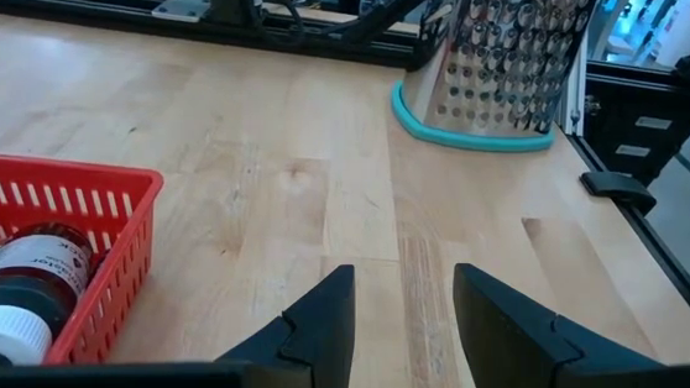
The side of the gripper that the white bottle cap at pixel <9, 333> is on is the left.
